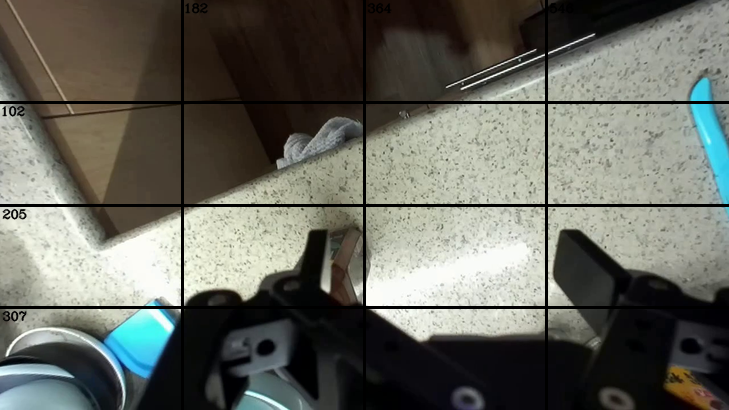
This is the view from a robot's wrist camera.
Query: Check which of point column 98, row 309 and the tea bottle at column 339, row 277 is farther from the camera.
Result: point column 98, row 309
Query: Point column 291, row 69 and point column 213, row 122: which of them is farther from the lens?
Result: point column 291, row 69
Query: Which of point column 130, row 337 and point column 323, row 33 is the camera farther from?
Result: point column 323, row 33
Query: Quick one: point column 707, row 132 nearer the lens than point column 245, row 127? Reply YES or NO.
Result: YES
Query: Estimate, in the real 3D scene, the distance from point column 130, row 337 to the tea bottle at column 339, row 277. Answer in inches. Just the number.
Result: 14.8
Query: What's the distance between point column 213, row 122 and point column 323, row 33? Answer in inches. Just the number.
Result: 17.4
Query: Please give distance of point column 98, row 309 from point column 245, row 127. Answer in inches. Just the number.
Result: 28.2
